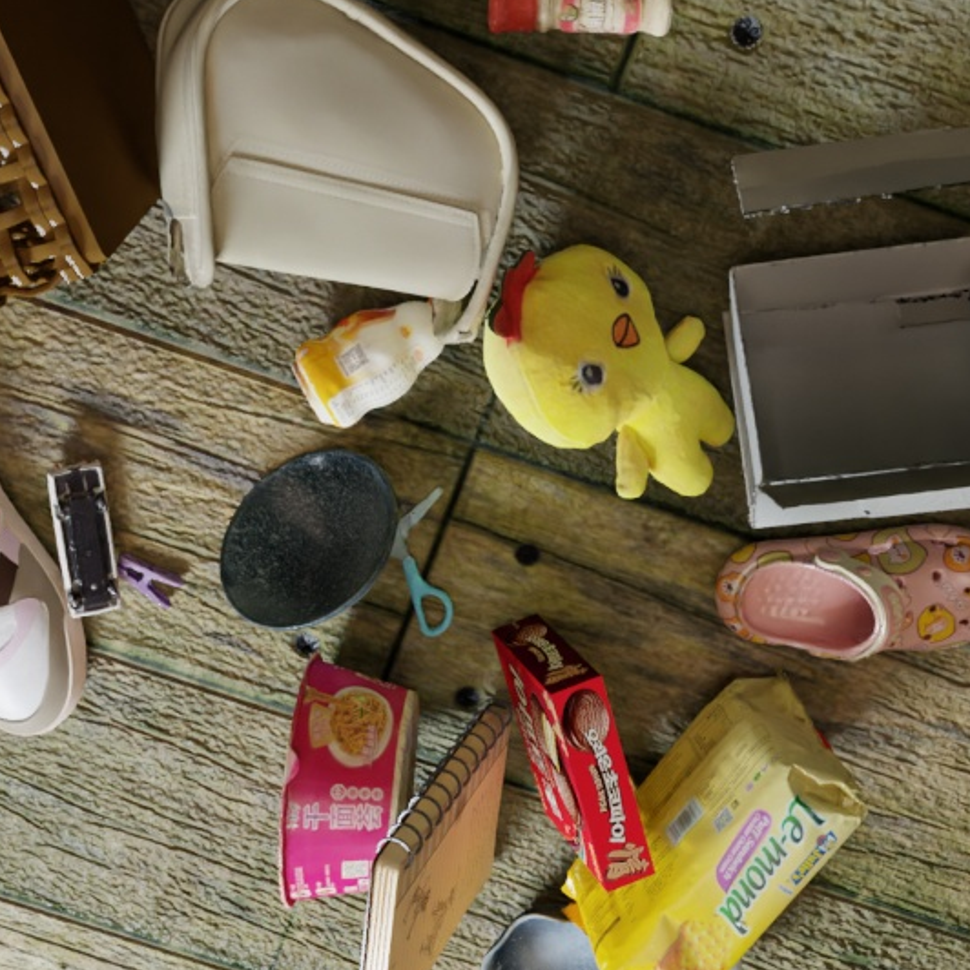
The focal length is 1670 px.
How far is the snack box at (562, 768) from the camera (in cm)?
115.8
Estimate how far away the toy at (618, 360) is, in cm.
106.3
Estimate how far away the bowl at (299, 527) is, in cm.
113.9
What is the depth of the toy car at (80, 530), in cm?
117.8
